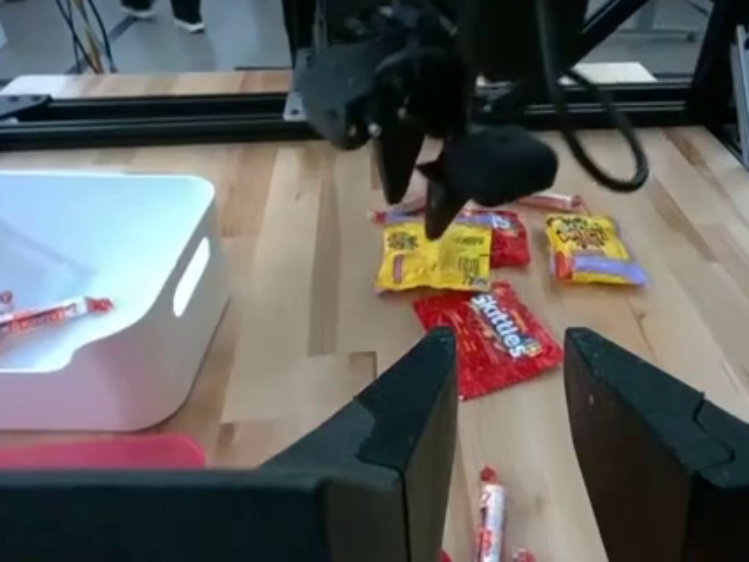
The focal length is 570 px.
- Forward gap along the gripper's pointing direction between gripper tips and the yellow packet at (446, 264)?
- 28.1 centimetres along the approach axis.
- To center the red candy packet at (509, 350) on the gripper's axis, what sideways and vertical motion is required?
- Move 1.9 centimetres right and 12.4 centimetres down.
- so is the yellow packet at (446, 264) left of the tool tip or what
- Yep
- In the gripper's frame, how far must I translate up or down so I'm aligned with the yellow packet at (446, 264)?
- Go 9.2 centimetres down.
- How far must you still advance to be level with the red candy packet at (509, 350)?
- Roughly 21.8 centimetres.
